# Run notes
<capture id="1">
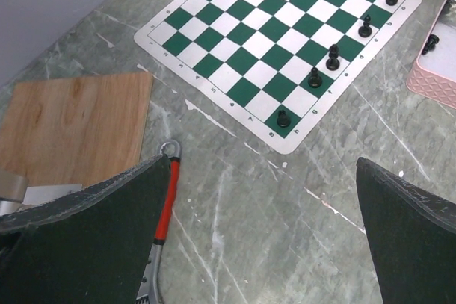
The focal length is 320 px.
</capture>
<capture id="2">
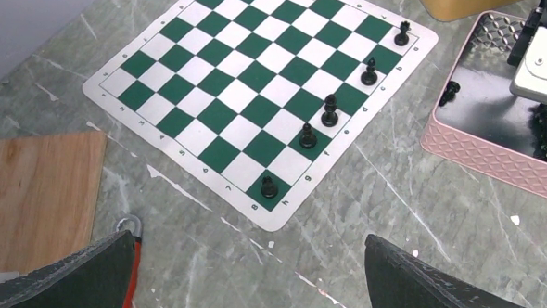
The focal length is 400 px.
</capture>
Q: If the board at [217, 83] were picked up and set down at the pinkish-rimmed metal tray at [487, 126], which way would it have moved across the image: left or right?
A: right
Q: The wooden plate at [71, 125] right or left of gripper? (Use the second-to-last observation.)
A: left
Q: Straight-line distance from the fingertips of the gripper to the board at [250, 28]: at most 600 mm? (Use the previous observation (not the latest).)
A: yes
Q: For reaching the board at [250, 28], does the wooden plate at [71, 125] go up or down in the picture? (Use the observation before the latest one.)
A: up
